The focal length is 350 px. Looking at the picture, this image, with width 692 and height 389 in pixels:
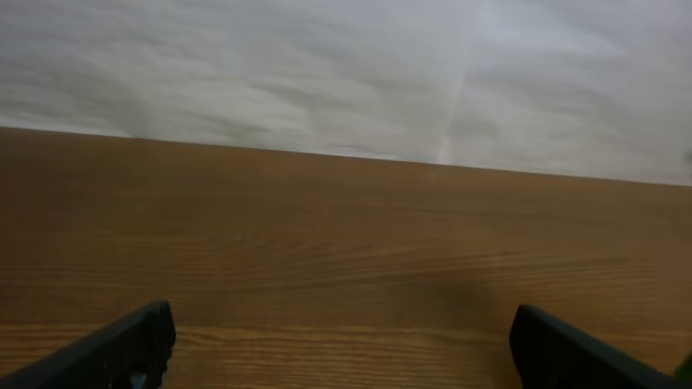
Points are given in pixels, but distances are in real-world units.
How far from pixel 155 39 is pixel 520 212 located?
62.7 cm

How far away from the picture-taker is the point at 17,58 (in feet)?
1.753

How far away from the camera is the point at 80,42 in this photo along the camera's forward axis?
0.528 meters

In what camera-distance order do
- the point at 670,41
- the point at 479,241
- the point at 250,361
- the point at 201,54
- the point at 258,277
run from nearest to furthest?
1. the point at 250,361
2. the point at 258,277
3. the point at 479,241
4. the point at 201,54
5. the point at 670,41

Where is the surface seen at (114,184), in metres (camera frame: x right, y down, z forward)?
(-0.306, -0.015, 0.475)

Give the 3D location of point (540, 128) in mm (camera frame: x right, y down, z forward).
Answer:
(379, -127, 654)

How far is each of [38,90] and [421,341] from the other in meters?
0.681

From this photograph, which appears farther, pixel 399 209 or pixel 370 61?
pixel 370 61

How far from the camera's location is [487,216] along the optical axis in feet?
1.721

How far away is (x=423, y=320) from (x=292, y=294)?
0.128m

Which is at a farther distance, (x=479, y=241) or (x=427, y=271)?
(x=479, y=241)

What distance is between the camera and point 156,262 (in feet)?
1.180

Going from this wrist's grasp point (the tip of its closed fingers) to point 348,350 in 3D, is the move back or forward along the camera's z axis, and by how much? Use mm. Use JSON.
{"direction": "forward", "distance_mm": 199}

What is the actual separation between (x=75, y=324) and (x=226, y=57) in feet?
1.389

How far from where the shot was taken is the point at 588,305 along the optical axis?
1.243ft

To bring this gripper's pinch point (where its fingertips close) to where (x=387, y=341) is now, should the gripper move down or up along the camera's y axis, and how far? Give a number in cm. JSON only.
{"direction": "down", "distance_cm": 9.3}

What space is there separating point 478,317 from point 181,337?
27.4 centimetres

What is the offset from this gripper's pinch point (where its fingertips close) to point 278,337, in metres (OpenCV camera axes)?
(-0.051, 0.086, 0.202)

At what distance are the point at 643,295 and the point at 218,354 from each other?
47.0cm

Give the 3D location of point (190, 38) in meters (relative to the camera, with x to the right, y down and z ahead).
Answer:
(-0.227, -0.242, 0.536)

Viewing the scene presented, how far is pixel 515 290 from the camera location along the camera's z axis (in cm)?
38.7

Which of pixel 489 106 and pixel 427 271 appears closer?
pixel 427 271

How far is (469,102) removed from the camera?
619 millimetres

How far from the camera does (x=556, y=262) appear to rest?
1.457 ft

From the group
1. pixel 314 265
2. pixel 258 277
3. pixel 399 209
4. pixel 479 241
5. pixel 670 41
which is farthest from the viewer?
pixel 670 41

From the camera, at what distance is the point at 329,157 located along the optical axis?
644 millimetres

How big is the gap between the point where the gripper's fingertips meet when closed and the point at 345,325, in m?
0.236
